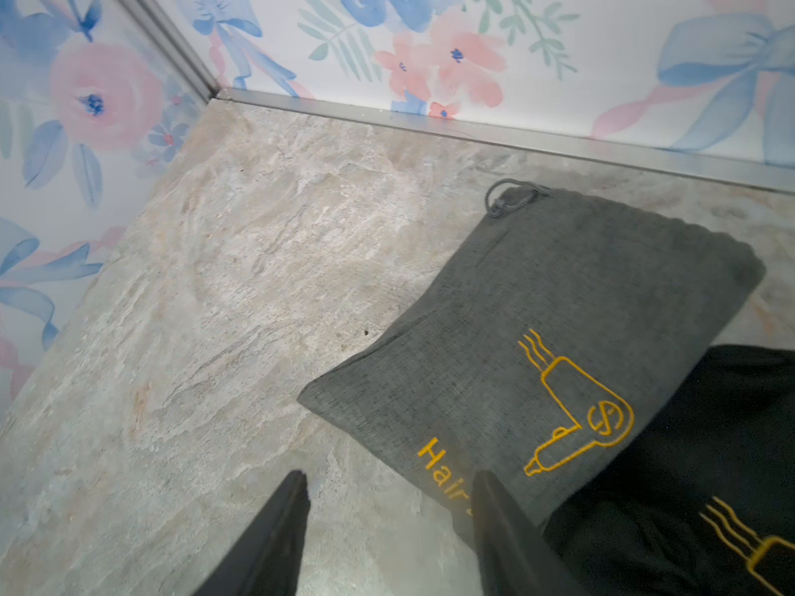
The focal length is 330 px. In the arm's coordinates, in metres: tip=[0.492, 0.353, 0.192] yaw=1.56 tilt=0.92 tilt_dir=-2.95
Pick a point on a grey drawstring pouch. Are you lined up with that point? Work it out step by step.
Grey drawstring pouch: at (559, 330)
Where the gripper would land if lowered straight down: (443, 475)
Gap right in the image ≈ 0.075 m
Gap up in the image ≈ 0.076 m
Image right, in the arm's axes = (cos(yaw), sin(yaw)) = (cos(1.56), sin(1.56)) = (0.011, 1.000)
Image up, in the arm's axes = (-sin(yaw), cos(yaw)) = (-1.000, 0.011)
Move = gap right * image right + gap up * image up = 0.075 * (0.011, 1.000) + 0.076 * (-1.000, 0.011) = (-0.075, 0.076) m
New position = tip + move = (0.492, 0.353) + (-0.075, 0.076) = (0.417, 0.429) m
Length of the move = sqrt((-0.075)^2 + 0.076^2) = 0.107 m
Lined up (within 0.02 m)? 0.107 >= 0.02, so no
